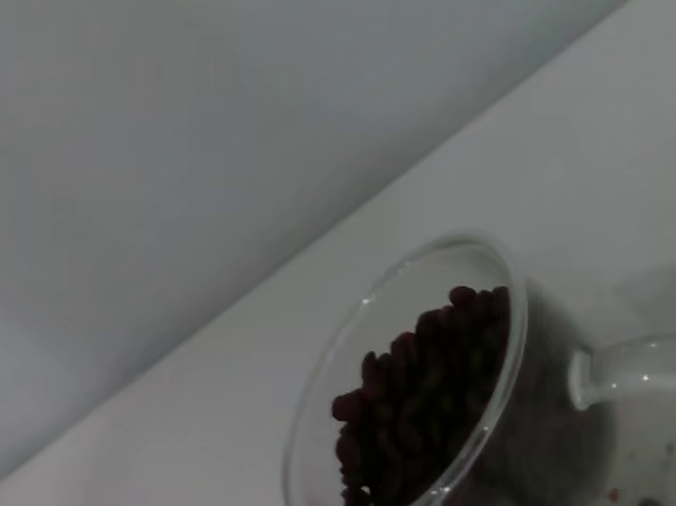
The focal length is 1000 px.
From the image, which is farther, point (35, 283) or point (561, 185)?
point (35, 283)

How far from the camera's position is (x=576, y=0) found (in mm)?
448

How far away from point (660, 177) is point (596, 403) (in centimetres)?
13.5

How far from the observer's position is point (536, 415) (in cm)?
23.0

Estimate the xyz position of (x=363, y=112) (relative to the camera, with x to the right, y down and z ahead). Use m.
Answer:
(0.013, -0.070, 0.499)

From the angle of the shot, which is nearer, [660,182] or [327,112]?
[660,182]

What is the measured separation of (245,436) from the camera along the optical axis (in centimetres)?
48.1

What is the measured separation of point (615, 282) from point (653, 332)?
2.9 centimetres

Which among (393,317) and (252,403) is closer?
(393,317)

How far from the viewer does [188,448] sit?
1.727 feet

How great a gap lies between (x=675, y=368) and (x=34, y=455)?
61.1 centimetres

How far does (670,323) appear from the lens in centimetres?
30.3

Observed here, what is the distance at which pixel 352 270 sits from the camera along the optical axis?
484mm

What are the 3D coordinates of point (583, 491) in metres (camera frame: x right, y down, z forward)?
(0.058, 0.057, 0.242)

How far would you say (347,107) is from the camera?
1.634ft

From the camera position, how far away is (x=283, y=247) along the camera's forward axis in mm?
568

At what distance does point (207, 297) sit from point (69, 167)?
0.12 meters

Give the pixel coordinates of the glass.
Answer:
(438, 415)
